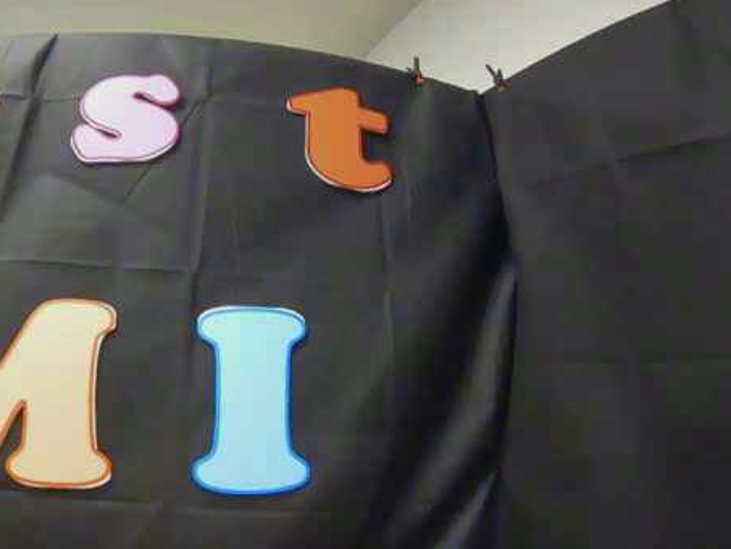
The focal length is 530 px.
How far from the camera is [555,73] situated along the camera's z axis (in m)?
1.006

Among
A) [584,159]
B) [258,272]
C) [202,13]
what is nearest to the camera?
[258,272]

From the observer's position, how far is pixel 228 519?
0.624 m

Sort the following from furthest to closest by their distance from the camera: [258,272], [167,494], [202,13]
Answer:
[202,13]
[258,272]
[167,494]

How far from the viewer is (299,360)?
75.8 centimetres

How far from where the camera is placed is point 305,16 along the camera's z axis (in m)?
2.148

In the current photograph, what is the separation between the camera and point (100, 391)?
2.040 feet

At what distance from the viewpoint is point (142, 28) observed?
2.029 m

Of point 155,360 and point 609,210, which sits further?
point 609,210

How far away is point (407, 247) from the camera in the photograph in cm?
92.4

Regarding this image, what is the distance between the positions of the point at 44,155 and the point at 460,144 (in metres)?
0.812

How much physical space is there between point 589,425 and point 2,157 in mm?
1074

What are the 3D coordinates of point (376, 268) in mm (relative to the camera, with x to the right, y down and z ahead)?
(20, -11, 879)

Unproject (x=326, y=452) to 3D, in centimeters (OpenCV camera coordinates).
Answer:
(-5.0, 29.4, 71.9)

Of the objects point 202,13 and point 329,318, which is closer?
point 329,318

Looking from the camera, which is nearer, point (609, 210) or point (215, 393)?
point (215, 393)

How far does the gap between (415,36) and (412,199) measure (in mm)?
1397

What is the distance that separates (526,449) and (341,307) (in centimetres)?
42.5

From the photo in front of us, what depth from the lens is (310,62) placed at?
104.4 cm

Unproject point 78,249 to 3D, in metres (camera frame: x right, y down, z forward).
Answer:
(-0.420, -0.061, 0.696)

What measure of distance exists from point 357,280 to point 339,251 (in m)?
0.062

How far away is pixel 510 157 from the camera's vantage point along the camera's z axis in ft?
3.567

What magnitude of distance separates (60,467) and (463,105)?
3.810 ft
